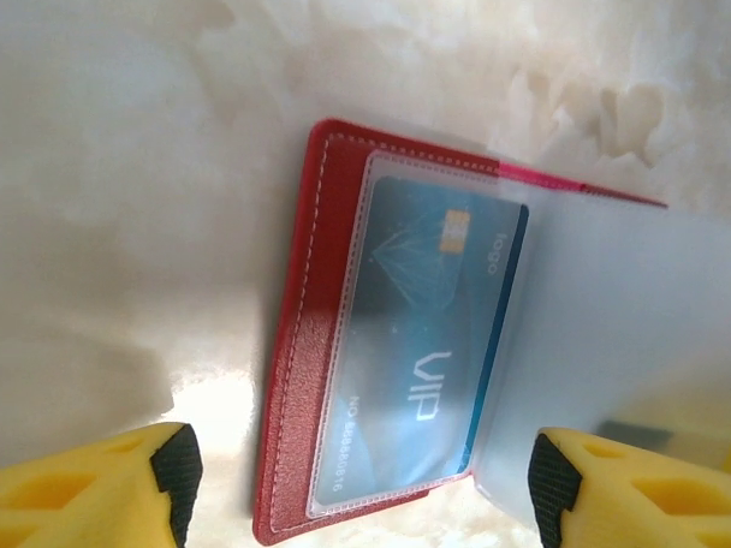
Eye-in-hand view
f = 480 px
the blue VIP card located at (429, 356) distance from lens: 130 millimeters
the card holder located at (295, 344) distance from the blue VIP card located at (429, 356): 40 millimeters
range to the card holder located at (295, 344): 108 millimeters
